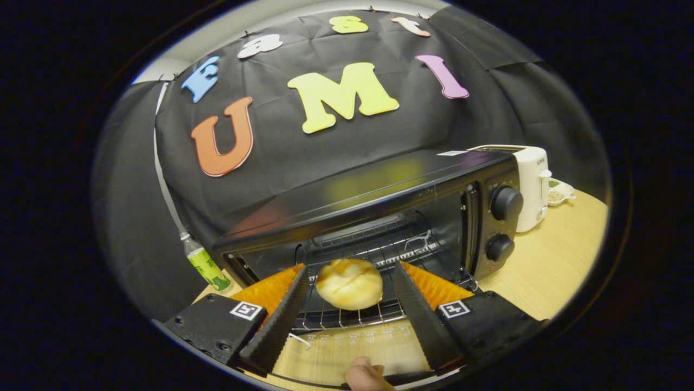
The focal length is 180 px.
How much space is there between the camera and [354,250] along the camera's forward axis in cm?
31.8

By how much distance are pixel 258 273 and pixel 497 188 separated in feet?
0.84

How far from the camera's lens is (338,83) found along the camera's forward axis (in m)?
0.50

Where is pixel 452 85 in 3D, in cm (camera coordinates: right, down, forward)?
(42.8, -56.3, 48.6)

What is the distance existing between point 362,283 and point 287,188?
0.45 meters

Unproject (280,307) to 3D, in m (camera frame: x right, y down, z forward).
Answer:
(-0.040, 0.068, 0.078)

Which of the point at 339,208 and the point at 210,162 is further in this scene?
the point at 210,162

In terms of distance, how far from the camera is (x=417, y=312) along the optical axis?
7.9cm

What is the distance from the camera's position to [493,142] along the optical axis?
1.782 ft

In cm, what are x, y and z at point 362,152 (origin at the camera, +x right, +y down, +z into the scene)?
(3.5, -17.5, 52.1)

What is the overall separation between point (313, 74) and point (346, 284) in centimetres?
74.9

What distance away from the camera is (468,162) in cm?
13.6

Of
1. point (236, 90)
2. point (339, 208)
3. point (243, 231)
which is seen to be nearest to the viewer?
point (339, 208)

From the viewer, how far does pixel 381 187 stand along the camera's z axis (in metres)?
0.15

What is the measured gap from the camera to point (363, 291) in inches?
5.84

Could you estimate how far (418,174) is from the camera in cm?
15.5

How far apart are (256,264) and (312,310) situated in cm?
11.6

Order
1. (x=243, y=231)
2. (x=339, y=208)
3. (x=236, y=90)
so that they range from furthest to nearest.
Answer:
1. (x=236, y=90)
2. (x=243, y=231)
3. (x=339, y=208)

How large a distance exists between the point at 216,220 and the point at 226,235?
0.54 metres

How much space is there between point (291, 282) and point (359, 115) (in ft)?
1.83

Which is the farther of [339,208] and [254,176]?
[254,176]

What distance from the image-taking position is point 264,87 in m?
0.48

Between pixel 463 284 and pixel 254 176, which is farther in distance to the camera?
pixel 254 176
